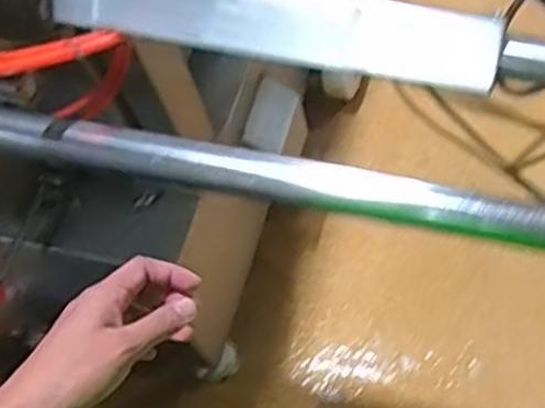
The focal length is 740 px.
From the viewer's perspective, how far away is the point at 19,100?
0.866m

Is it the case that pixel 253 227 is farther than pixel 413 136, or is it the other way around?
pixel 413 136

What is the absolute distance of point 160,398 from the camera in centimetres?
148.9

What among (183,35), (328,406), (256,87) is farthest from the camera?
(328,406)

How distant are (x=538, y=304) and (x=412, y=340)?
27.3 cm

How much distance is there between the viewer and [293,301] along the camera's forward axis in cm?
157.0

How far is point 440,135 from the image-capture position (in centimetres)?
170.4

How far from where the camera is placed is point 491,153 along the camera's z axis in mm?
1673

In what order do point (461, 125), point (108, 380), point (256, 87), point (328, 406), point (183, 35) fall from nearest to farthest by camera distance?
point (108, 380)
point (183, 35)
point (256, 87)
point (328, 406)
point (461, 125)

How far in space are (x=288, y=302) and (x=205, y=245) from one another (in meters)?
0.403

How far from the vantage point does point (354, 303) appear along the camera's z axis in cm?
156.3

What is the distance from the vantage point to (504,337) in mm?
1459

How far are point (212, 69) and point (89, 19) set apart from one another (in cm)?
57.7

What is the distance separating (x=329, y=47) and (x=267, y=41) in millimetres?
53

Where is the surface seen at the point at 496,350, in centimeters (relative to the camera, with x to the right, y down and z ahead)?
(45.3, 29.8, 145.5)

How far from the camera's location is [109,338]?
48.4cm

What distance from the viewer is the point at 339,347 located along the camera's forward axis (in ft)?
5.021

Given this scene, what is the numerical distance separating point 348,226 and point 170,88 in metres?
0.622

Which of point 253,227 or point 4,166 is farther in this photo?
point 253,227

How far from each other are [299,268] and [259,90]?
1.339 ft

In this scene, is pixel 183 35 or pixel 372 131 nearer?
pixel 183 35

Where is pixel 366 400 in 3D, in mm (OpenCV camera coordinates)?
(189, 398, 1477)

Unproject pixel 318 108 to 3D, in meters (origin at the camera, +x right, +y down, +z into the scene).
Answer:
(0.110, -0.224, 1.764)
